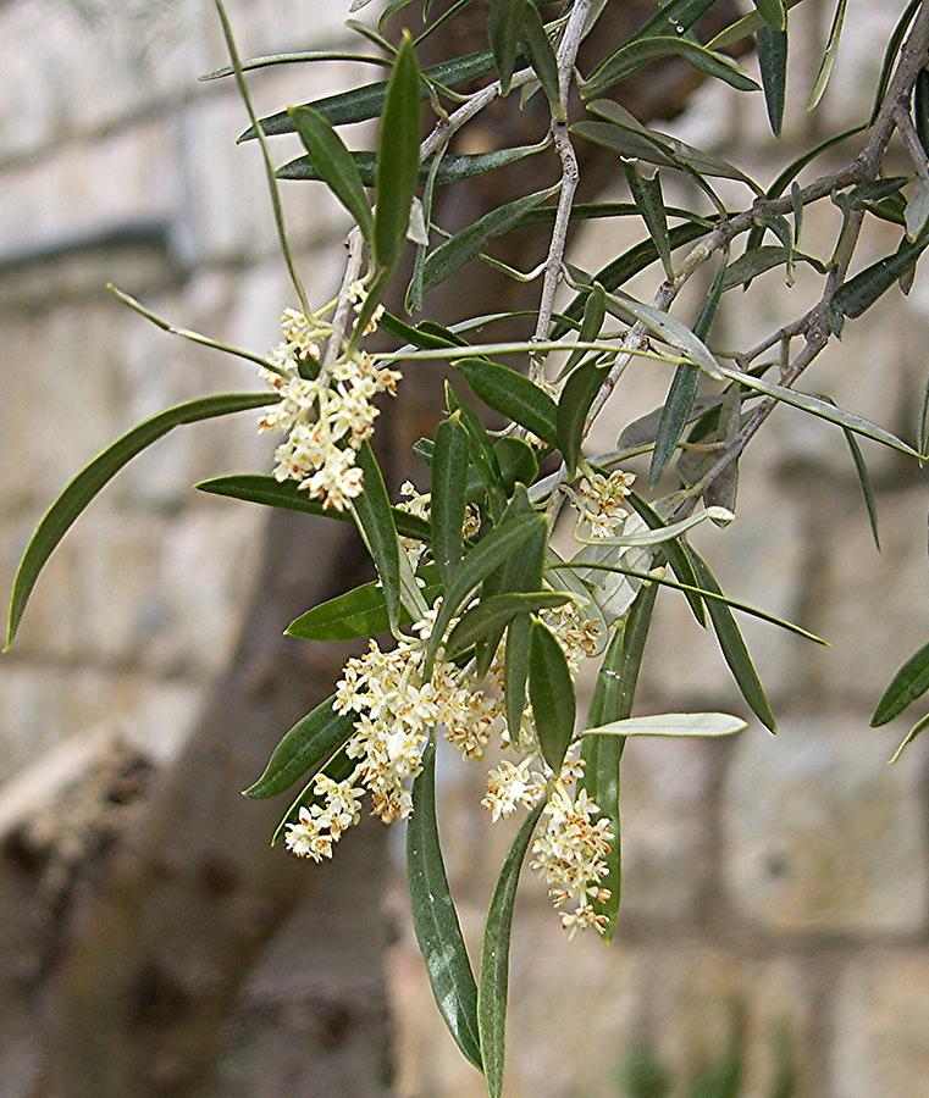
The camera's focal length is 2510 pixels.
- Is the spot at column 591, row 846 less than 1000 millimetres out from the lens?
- Yes.
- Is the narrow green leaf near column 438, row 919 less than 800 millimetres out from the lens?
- Yes.
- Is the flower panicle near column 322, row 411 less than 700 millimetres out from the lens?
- Yes.
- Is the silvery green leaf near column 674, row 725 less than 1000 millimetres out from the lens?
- Yes.
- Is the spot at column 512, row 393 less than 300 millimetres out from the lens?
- No.
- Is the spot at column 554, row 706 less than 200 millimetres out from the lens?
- No.
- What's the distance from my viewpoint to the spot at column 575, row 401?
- 470 millimetres.
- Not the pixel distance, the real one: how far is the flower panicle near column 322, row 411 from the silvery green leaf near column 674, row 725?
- 87 millimetres.
